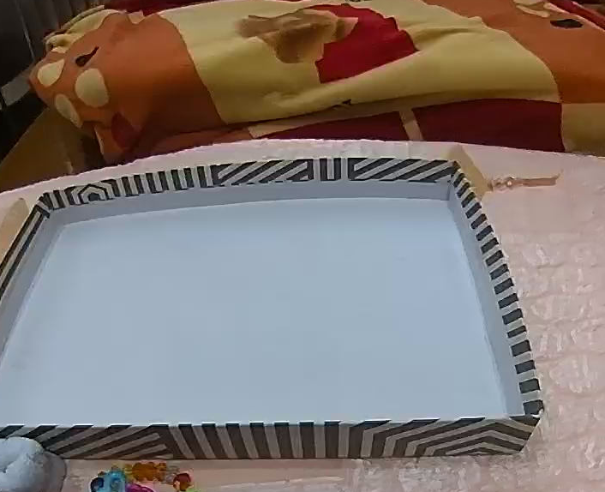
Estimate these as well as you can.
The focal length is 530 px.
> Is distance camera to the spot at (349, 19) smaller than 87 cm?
yes
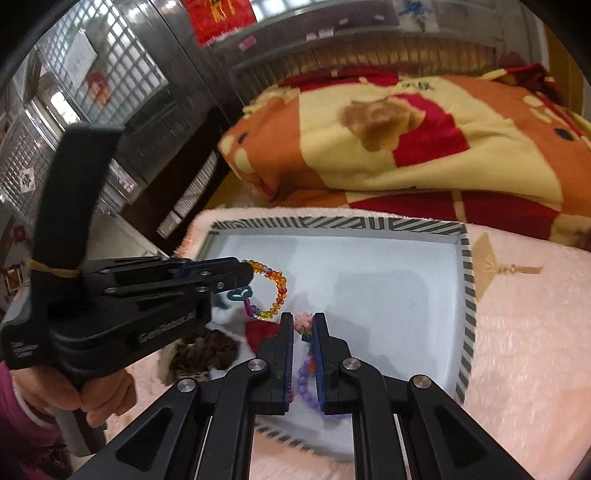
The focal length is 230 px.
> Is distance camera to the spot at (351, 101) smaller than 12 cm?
no
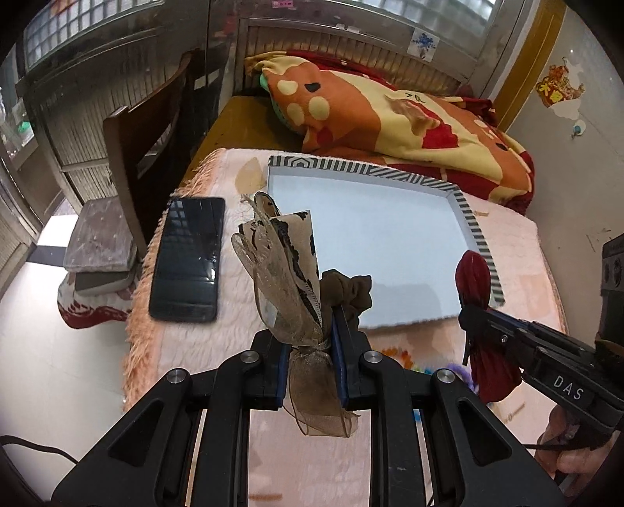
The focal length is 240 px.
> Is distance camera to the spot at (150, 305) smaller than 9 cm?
no
